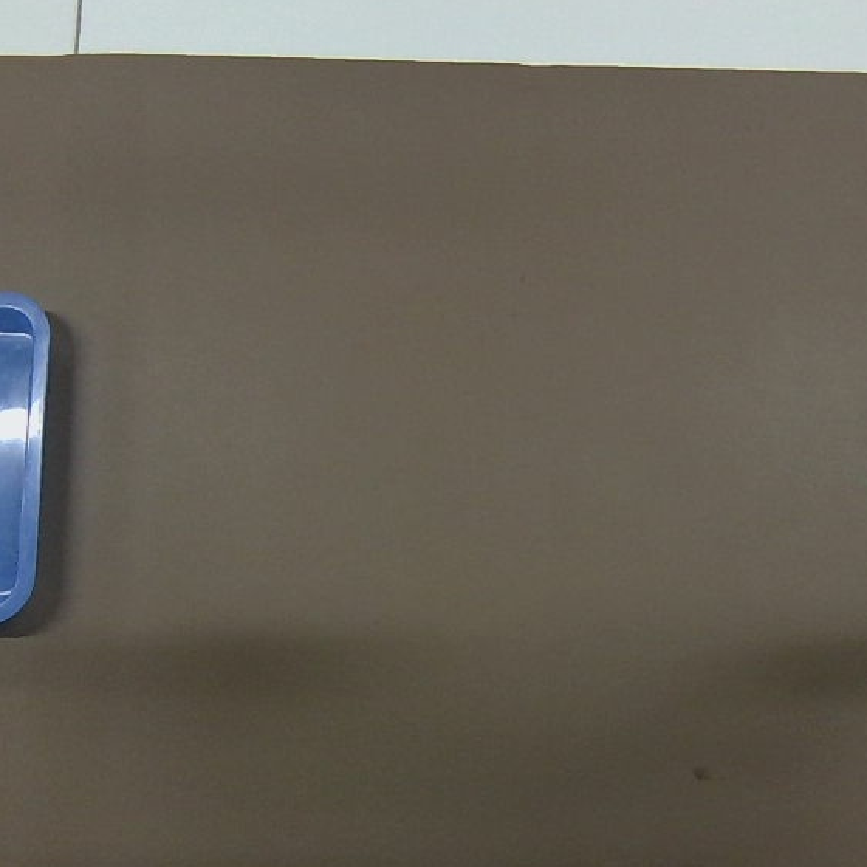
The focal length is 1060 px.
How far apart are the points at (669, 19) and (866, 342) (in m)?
0.336
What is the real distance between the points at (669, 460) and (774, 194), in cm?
25.6
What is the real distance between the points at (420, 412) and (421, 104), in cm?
27.7
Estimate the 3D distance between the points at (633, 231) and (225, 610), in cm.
46.9
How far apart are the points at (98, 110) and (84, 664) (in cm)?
47.6
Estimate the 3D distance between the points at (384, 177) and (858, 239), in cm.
41.6
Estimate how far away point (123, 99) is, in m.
0.925
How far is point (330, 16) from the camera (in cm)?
93.5
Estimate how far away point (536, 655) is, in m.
0.861
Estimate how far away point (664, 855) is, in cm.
84.3
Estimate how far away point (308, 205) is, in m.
0.920
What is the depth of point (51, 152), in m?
0.918
